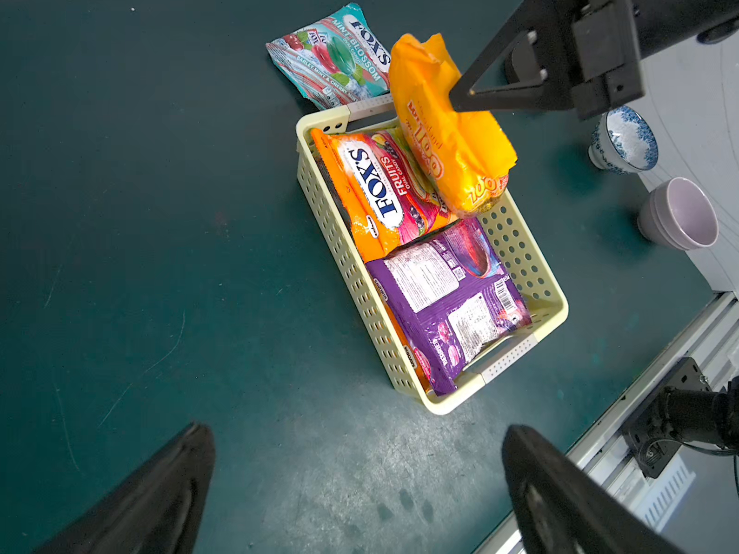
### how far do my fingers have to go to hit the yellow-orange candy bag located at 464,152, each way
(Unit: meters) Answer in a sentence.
Travel 0.084 m right, 0.052 m up and 0.197 m forward.

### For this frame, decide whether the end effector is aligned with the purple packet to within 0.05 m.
No.

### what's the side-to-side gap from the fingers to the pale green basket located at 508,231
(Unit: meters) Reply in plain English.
0.179 m right to line up with the pale green basket.

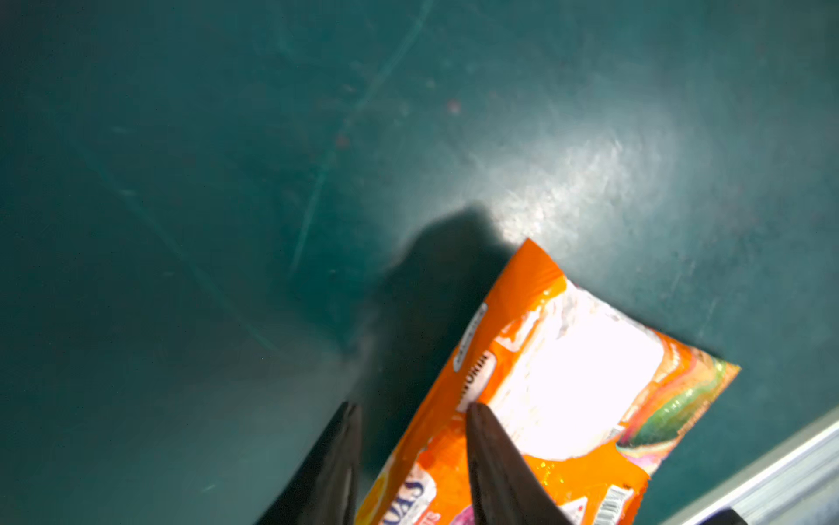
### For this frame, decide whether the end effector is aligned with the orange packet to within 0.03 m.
No.

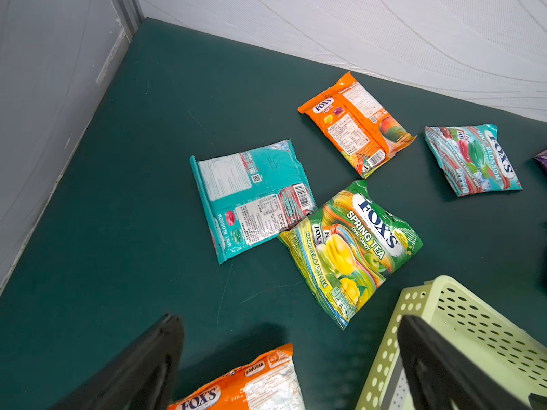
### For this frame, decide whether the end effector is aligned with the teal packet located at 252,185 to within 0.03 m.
No.

